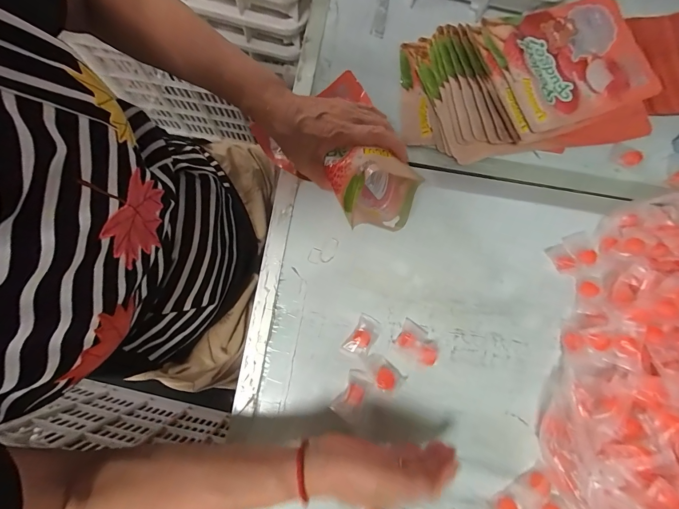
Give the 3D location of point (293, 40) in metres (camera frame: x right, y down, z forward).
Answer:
(-0.093, -0.435, 0.648)

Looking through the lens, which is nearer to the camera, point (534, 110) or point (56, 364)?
point (56, 364)

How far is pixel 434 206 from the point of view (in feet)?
1.38

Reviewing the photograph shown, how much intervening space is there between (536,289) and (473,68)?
28.7 centimetres

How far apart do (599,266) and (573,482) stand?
0.827ft

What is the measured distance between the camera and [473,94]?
391 millimetres

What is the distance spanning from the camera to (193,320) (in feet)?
1.27

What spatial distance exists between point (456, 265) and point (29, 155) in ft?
1.33

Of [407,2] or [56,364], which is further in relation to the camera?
[407,2]

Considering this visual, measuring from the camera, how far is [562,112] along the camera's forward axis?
1.323 feet

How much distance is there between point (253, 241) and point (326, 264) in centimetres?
14.9

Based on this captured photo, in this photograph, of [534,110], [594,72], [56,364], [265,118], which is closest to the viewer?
[56,364]

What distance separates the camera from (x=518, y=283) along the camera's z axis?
1.337 ft

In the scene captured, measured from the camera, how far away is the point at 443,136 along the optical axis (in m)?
0.41

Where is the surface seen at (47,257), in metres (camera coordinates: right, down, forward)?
(-0.178, 0.002, 0.195)

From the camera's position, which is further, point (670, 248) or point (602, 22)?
point (602, 22)

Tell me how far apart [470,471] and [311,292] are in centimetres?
27.5

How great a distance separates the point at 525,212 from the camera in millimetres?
425

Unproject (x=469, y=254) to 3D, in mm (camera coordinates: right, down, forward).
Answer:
(167, 0, 411)

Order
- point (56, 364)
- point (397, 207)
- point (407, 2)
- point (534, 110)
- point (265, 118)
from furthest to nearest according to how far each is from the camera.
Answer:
point (407, 2)
point (534, 110)
point (397, 207)
point (265, 118)
point (56, 364)

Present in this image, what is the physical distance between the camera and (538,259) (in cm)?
41.4

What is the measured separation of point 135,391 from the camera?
40.08 inches

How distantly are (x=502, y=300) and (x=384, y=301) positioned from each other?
0.488 ft
